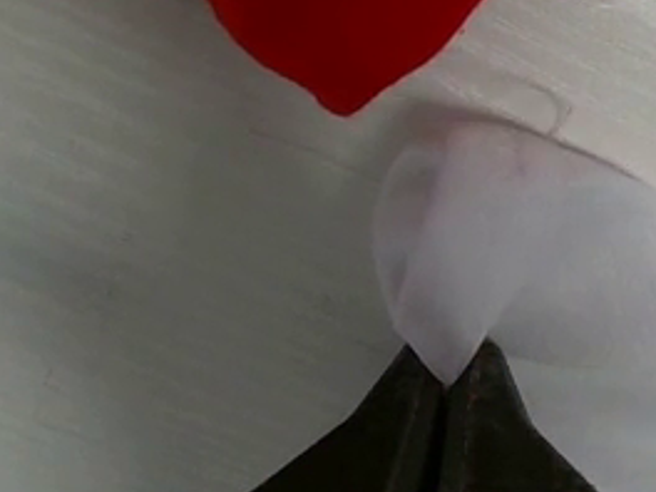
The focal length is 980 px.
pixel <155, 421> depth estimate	156 millimeters
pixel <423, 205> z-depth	139 millimeters
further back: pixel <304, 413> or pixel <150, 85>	pixel <304, 413>
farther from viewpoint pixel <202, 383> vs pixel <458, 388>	pixel <202, 383>
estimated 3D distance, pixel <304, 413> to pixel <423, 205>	40 millimeters
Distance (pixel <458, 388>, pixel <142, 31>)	61 millimeters
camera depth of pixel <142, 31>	132 millimeters
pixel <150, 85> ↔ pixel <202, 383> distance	46 millimeters
